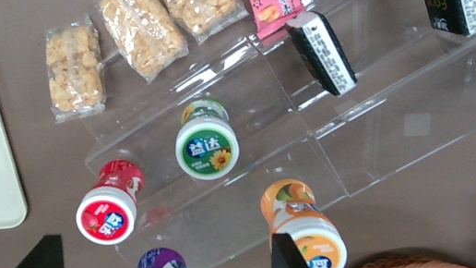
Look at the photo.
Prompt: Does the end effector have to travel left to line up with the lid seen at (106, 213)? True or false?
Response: true

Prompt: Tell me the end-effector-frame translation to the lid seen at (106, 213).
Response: left: 72 millimetres; down: 61 millimetres; forward: 170 millimetres

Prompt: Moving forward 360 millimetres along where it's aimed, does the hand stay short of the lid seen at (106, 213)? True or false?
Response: false

